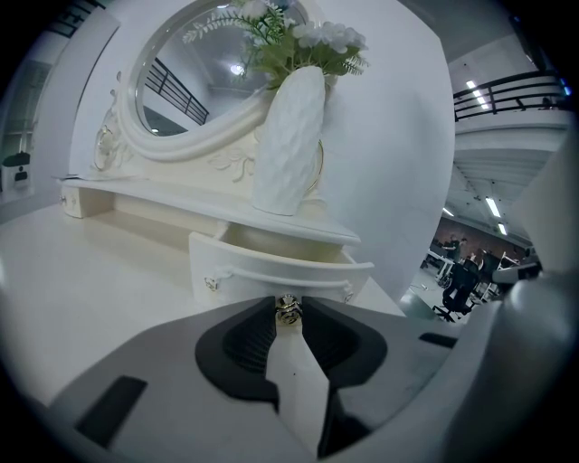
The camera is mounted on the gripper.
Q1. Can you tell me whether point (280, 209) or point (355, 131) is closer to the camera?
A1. point (280, 209)

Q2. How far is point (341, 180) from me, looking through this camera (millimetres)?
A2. 296 millimeters

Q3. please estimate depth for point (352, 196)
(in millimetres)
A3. 309 millimeters

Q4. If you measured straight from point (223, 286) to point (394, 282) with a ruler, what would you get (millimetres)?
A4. 553 millimeters

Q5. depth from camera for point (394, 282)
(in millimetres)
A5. 403 millimeters

